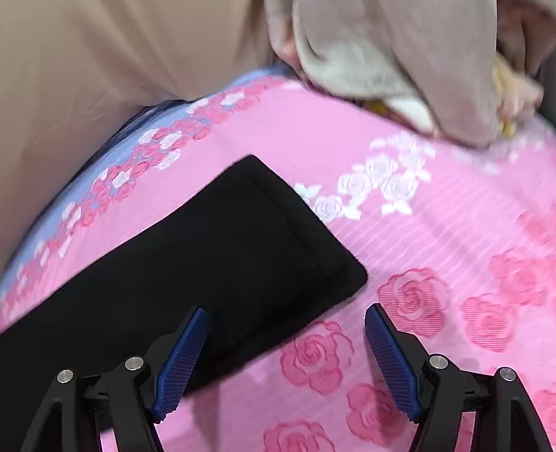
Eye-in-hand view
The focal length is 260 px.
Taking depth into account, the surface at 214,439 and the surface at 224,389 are 32 millimeters apart.
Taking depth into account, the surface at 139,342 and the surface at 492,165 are 380 millimeters apart.
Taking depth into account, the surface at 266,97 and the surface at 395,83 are 170 millimeters apart.
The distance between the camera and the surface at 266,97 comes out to 330 millimeters.
